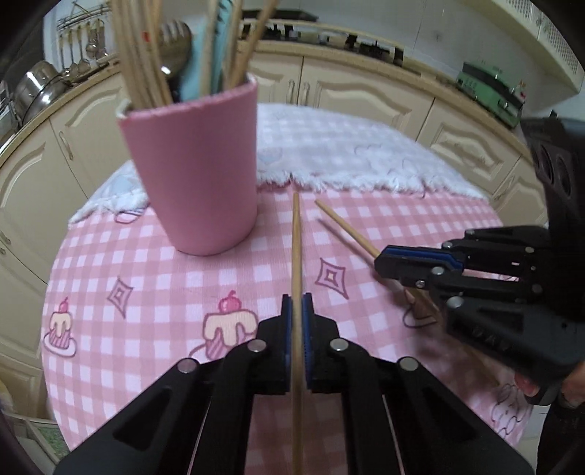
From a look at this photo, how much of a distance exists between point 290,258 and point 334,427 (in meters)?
0.121

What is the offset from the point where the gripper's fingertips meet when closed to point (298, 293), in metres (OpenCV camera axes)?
(0.002, -0.006, 0.001)

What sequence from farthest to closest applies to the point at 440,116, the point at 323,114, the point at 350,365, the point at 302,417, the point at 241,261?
the point at 440,116 → the point at 323,114 → the point at 241,261 → the point at 302,417 → the point at 350,365

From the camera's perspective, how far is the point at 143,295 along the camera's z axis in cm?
13.1

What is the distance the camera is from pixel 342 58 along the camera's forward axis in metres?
0.462

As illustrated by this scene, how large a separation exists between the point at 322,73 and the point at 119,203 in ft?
2.095

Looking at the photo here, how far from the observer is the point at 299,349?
112 mm

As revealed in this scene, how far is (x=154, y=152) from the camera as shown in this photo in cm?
8.2

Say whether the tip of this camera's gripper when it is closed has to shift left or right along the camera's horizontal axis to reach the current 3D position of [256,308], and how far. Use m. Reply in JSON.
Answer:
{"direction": "left", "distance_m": 0.024}

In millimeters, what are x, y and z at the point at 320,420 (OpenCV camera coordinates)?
(15, 104, 102)

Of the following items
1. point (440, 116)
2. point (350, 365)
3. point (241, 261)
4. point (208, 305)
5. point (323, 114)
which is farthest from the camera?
point (440, 116)

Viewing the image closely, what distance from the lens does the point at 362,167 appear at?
9.23 inches

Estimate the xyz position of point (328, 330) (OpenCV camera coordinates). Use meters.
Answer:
(0.015, 0.038, 0.093)

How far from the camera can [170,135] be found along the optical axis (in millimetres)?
77

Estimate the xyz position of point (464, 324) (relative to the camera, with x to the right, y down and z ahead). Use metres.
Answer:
(0.077, 0.036, 0.075)

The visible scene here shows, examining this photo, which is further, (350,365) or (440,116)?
(440,116)

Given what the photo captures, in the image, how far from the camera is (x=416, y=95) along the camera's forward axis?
18.94 inches

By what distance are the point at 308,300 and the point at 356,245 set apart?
0.080m

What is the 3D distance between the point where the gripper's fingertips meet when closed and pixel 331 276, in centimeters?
4.0

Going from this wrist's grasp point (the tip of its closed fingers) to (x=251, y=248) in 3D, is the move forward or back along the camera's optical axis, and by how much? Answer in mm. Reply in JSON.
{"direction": "forward", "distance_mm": 34}

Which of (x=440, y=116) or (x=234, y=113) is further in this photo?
(x=440, y=116)

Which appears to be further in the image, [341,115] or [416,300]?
[341,115]

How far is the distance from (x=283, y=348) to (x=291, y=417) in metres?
0.062

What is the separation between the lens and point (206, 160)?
3.80 inches

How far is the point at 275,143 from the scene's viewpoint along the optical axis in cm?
24.1

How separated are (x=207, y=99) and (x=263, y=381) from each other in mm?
110

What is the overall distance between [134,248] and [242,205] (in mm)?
102
